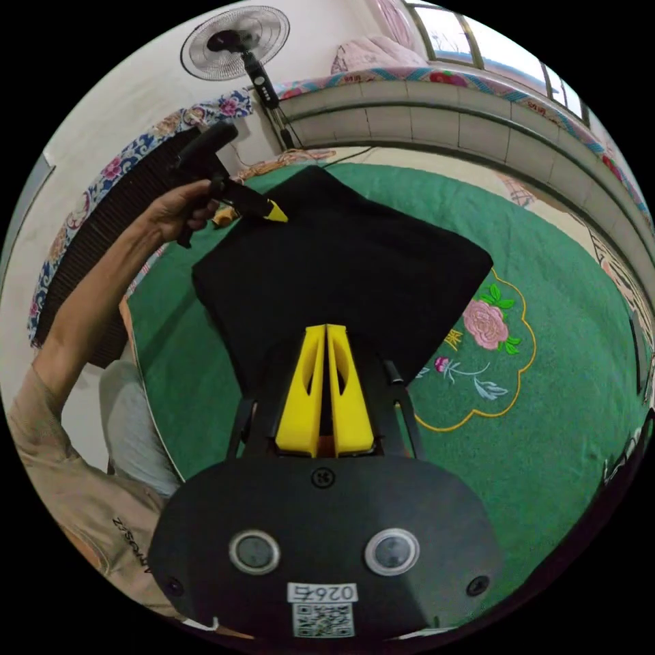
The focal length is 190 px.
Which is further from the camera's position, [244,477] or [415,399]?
[415,399]

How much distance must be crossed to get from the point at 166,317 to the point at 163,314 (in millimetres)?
28

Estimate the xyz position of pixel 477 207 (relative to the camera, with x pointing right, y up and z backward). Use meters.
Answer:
(0.275, 0.228, -0.245)

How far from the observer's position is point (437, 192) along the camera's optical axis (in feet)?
0.925

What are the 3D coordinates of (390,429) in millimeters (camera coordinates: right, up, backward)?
(22, -35, -61)

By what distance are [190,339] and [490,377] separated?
1.478 ft

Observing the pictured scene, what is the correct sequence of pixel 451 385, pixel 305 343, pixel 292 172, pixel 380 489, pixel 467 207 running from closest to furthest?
pixel 380 489 < pixel 305 343 < pixel 451 385 < pixel 467 207 < pixel 292 172

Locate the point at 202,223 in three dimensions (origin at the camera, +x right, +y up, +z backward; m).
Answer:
(-0.187, 0.158, -0.218)

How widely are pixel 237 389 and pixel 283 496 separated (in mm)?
226

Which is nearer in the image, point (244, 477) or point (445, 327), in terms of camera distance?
point (244, 477)

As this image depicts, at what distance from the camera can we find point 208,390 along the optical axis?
0.790 ft

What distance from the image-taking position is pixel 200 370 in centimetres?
25.9

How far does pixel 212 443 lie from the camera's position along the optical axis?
20.6 cm

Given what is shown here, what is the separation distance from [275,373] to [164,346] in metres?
0.388

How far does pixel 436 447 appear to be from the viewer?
0.152m

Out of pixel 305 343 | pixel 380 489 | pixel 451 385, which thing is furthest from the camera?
pixel 451 385

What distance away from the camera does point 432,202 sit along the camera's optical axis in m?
0.275

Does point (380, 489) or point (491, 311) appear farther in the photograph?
point (491, 311)

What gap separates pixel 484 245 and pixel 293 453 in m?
0.349

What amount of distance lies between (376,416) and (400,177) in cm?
48.2

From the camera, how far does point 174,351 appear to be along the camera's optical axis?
0.294 meters

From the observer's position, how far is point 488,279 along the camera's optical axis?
0.201 meters

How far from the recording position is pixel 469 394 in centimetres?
16.1
